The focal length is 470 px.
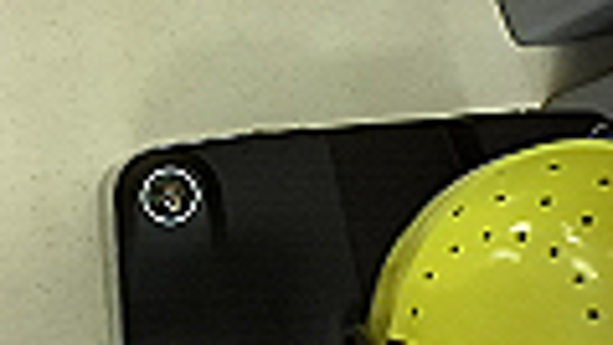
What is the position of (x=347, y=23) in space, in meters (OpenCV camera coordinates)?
(0.076, -0.276, 0.853)

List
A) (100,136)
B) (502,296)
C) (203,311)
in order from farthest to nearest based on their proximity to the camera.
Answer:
1. (100,136)
2. (203,311)
3. (502,296)

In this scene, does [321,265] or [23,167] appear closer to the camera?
[321,265]

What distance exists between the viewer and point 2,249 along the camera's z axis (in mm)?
667

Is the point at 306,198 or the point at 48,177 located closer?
the point at 306,198

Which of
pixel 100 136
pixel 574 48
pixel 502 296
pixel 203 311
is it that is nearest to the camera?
pixel 502 296

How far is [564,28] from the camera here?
2.500ft

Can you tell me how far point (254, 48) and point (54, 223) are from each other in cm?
40.4

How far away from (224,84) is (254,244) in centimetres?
33.6

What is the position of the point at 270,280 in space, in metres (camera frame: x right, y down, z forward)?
(-0.035, 0.105, 0.458)

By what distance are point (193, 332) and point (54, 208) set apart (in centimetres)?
35.9

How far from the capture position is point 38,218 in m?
0.697

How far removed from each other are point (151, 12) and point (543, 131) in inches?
24.03

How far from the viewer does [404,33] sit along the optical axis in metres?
0.930

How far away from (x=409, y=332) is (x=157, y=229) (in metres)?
0.331

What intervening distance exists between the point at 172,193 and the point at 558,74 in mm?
742

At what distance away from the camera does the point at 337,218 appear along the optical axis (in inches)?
19.39

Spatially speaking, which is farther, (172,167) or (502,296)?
(172,167)

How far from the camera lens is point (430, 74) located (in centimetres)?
89.7

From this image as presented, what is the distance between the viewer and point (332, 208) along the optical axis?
0.495 meters

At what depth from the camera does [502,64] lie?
2.843 feet

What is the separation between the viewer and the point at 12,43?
2.392 feet

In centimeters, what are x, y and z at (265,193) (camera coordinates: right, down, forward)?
(-4.3, 2.1, 48.2)
